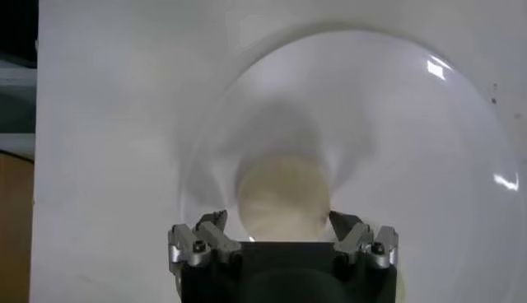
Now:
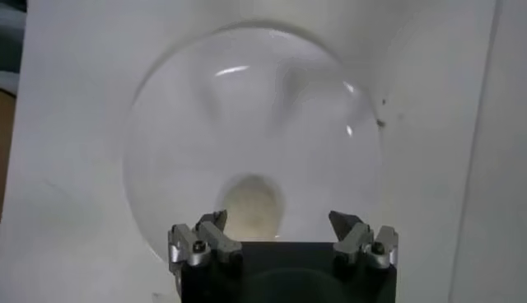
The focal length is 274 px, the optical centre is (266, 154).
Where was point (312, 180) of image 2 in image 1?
[429, 216]
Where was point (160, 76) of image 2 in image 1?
[221, 110]
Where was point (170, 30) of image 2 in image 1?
[222, 49]
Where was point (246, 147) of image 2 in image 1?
[340, 187]
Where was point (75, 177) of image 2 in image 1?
[122, 262]
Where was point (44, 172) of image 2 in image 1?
[82, 261]
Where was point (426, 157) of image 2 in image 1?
out of view
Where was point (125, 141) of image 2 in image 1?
[185, 204]
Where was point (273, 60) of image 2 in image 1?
[361, 67]
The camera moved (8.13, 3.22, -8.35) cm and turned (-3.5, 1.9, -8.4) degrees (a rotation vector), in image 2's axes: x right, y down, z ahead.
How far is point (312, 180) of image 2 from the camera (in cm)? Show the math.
Same point in image 1: (429, 216)
Lens distortion: small
With the camera's turn undone = (429, 216) rotated by (3.5, -1.9, 8.4) degrees = (406, 219)
Parallax in x = 406 - 312 = 94 px
Pixels from centre = 406 - 266 = 140 px
Depth = (focal length * move right - pixels from centre * move ahead) / parallax = (274 * 8.13 - 140 * (-8.35)) / 94 = (2227.62 - (-1169)) / 94 = 3396.62 / 94 = 36.1 cm
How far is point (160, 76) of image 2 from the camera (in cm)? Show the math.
Same point in image 1: (221, 110)
Lens distortion: small
With the camera's turn undone = (221, 110) rotated by (3.5, -1.9, 8.4) degrees = (219, 85)
Parallax in x = 219 - 160 = 59 px
Pixels from centre = 219 - 266 = -47 px
Depth = (focal length * move right - pixels from centre * move ahead) / parallax = (274 * 8.13 - (-47) * (-8.35)) / 59 = (2227.62 - 392.45) / 59 = 1835.17 / 59 = 31.1 cm
